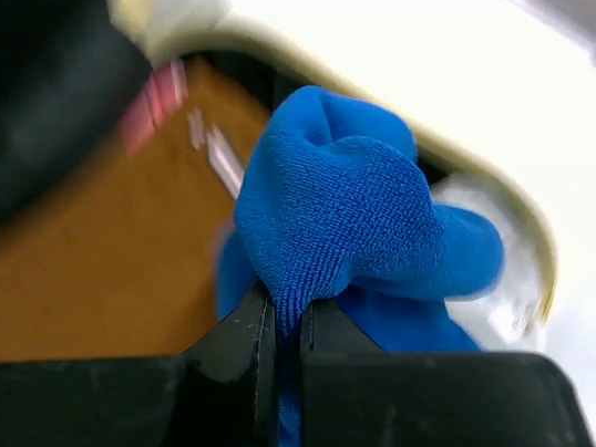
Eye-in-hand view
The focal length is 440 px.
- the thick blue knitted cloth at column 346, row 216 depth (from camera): 11.1 centimetres.
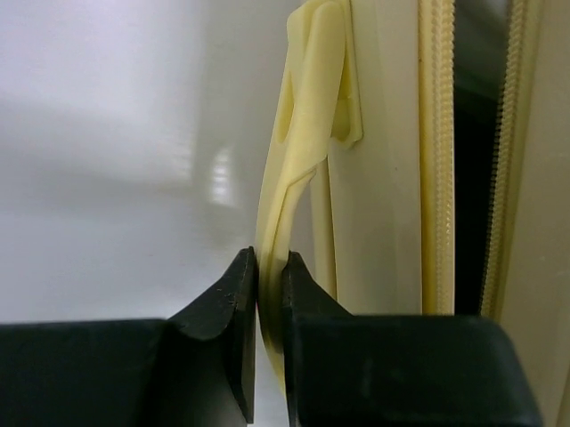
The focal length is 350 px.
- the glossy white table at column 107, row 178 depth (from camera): 16.2 centimetres.
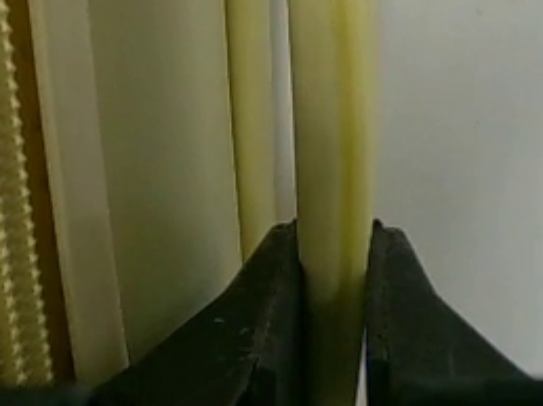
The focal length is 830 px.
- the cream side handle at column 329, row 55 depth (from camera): 12.1 centimetres.
